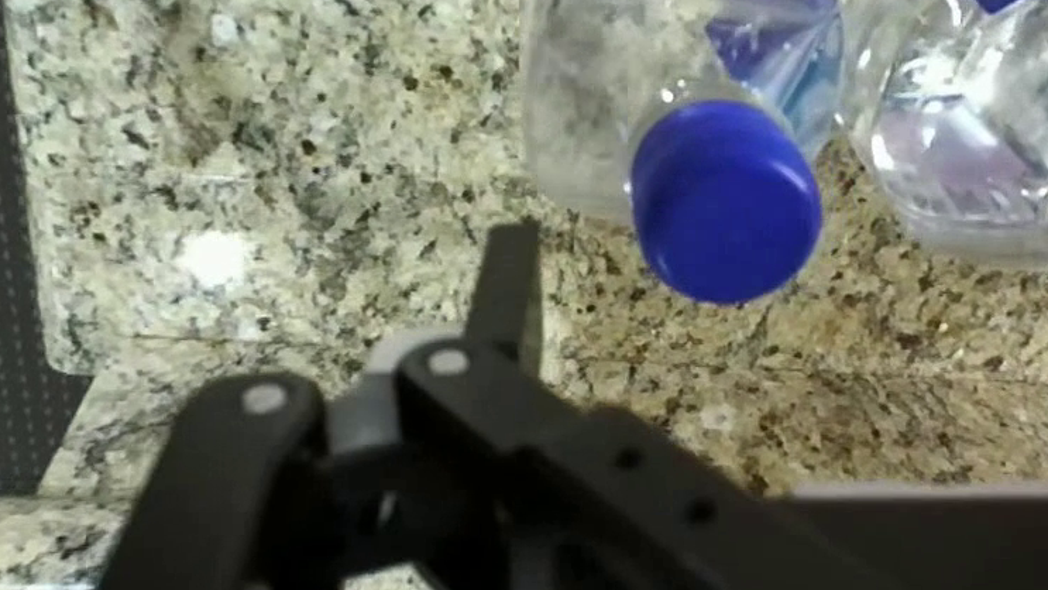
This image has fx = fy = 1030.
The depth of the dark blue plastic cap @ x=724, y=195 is 15.9 centimeters.
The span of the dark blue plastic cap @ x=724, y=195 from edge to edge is 2.9 centimeters.
